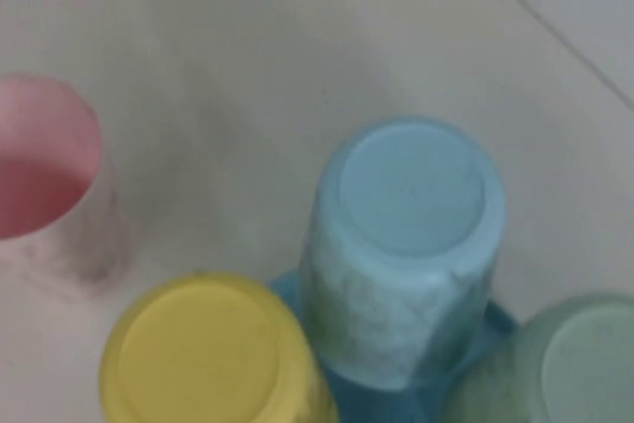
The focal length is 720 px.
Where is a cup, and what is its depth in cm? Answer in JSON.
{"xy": [34, 194], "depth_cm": 34.5}
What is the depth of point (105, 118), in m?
0.41
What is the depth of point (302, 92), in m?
0.42
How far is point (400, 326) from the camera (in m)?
0.24
